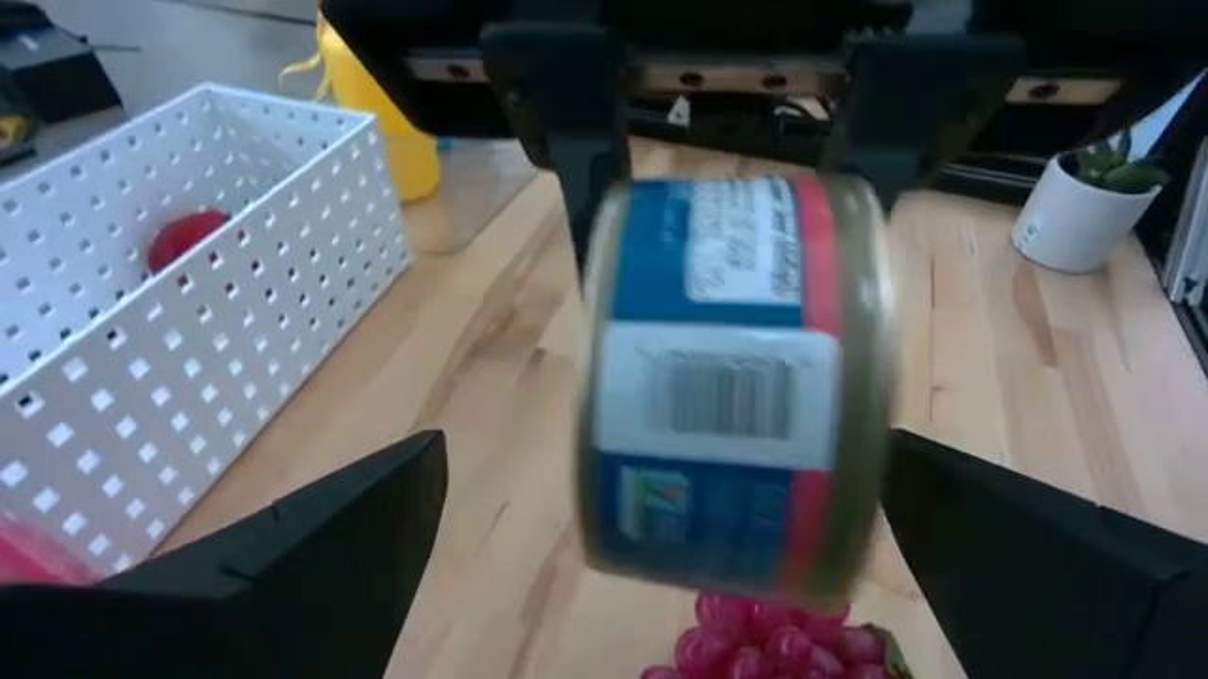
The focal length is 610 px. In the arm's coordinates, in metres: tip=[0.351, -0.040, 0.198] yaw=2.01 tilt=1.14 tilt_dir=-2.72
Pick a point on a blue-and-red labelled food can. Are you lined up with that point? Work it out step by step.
Blue-and-red labelled food can: pixel (731, 434)
Spot straight below the gripper: (665, 451)
Error right in the image ≈ 0.007 m
Error up in the image ≈ -0.012 m (measured parallel to the ground, though from here the point appears above the landing spot)
Image right, in the arm's axes = (cos(yaw), sin(yaw)) = (cos(2.01), sin(2.01)) = (-0.425, 0.905)
Image up, in the arm's axes = (-sin(yaw), cos(yaw)) = (-0.905, -0.425)
Move = error right × image right + error up × image up = 0.007 × (-0.425, 0.905) + (-0.012) × (-0.905, -0.425) = (0.008, 0.011) m
Goal = tip + move = (0.351, -0.040) + (0.008, 0.011) = (0.359, -0.029) m
Distance to move = √(0.008² + 0.011²) = 0.014 m
Lined up (within 0.02 m)? 0.014 < 0.02, so yes
